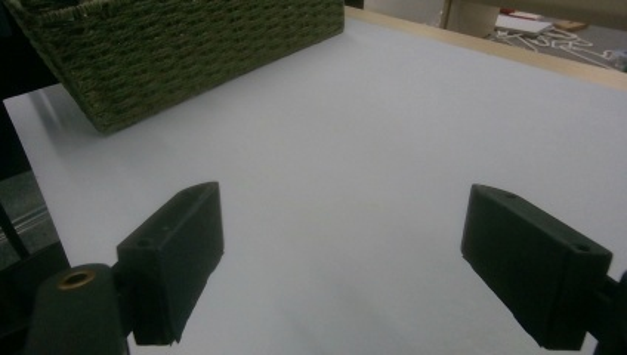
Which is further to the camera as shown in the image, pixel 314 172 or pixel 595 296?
pixel 314 172

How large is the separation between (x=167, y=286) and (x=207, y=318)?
0.148 meters

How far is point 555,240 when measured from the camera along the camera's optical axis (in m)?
0.067

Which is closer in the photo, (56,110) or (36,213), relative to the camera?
(56,110)

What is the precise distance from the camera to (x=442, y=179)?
26.5 centimetres

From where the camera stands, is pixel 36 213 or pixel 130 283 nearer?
pixel 130 283

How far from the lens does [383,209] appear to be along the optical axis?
0.813 feet

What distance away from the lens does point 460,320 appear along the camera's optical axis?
0.185 meters

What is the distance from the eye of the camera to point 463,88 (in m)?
0.364

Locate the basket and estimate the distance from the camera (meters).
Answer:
[178, 51], 0.355 meters

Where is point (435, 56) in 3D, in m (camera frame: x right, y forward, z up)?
(0.162, 0.425, 0.159)

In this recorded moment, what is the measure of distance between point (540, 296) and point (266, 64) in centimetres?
43.2

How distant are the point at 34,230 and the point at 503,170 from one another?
4.423 feet

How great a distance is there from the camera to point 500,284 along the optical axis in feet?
0.272

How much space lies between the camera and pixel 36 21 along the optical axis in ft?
0.880

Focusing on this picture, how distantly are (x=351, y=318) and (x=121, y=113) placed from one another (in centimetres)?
31.4

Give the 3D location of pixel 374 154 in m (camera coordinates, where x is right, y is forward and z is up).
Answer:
(0.056, 0.295, 0.021)

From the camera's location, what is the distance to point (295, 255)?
22.5 cm
